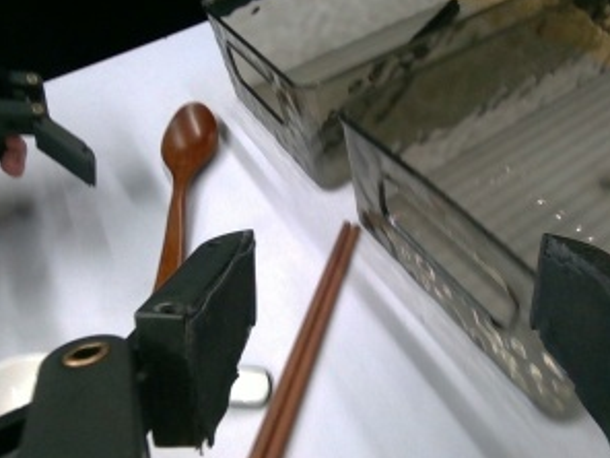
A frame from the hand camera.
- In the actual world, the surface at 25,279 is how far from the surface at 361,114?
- The Euclidean distance from the surface at 25,279 to the surface at 361,114 measures 228 millimeters.
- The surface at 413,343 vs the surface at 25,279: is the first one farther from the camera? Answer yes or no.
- no
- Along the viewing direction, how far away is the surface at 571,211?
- From where the picture was taken, the surface at 571,211 is about 235 millimeters away.
